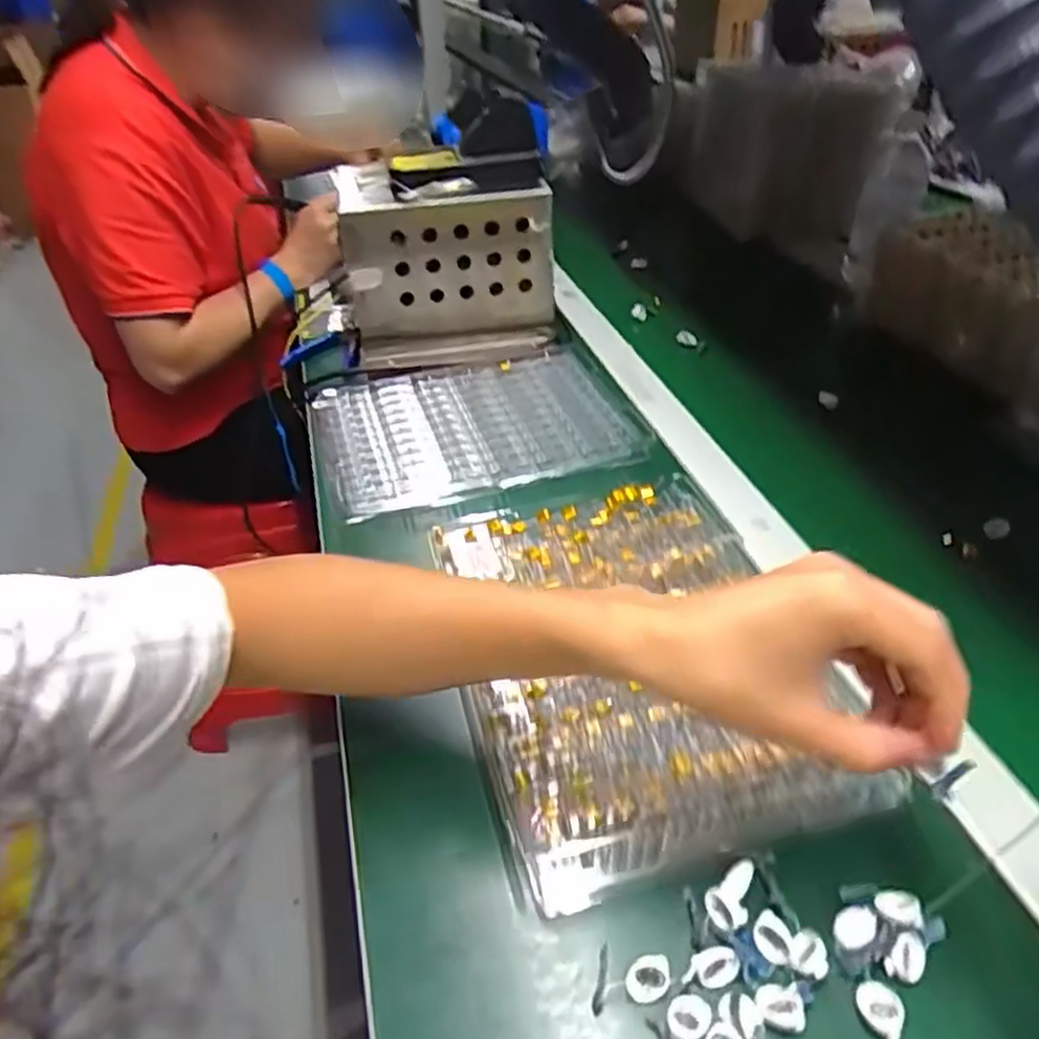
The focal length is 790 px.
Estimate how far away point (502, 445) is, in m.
0.70
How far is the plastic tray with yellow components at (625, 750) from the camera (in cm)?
47.7
